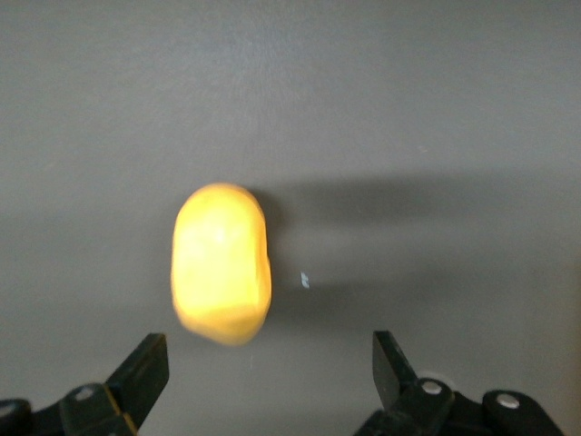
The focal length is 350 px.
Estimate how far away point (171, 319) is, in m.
0.25
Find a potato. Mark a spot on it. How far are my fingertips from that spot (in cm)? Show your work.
Where the fingertips would meet: pixel (271, 355), depth ≈ 16.4 cm
Potato: pixel (220, 263), depth ≈ 18.6 cm
Forward = object depth - fingertip depth = 18.6 - 16.4 = 2.2 cm
Right of the fingertips ≈ -2.8 cm
Down from the fingertips ≈ -4.0 cm
Straight-line distance = √(forward² + right² + down²) = √(2.2² + (-2.8)² + (-4.0)²) = 5.4 cm
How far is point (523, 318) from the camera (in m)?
0.24
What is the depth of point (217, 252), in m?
0.18
